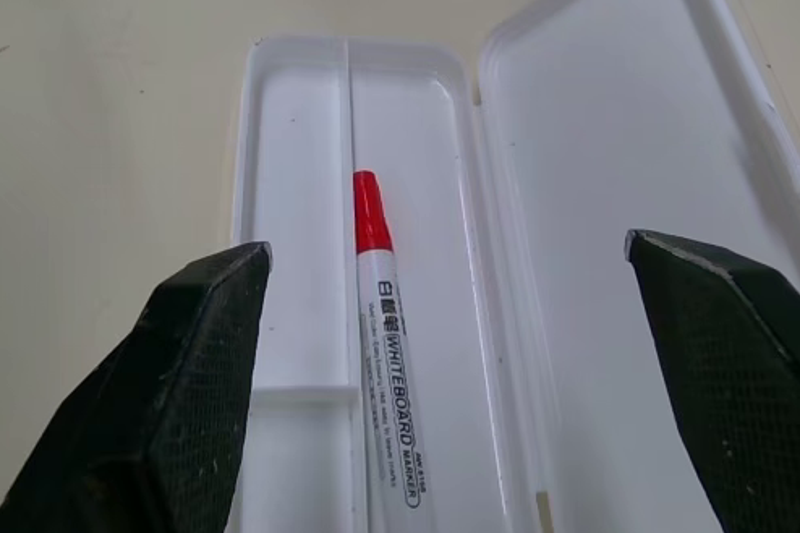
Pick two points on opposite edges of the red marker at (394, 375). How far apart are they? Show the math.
Real size ~ 1.3 cm
Opposite edges: (367, 380), (412, 373)
Size in pixels = sqrt((412 - 367)**2 + (380 - 373)**2) = 46 px
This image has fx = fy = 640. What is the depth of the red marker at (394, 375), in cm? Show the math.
Distance = focal length * real size / size in pixels = 640 * 1.3 / 46 = 18.1 cm
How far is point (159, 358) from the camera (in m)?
0.066
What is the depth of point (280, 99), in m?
0.242
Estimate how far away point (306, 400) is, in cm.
18.6
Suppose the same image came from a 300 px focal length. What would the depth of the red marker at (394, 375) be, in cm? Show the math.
Distance = focal length * real size / size in pixels = 300 * 1.3 / 46 = 8.5 cm
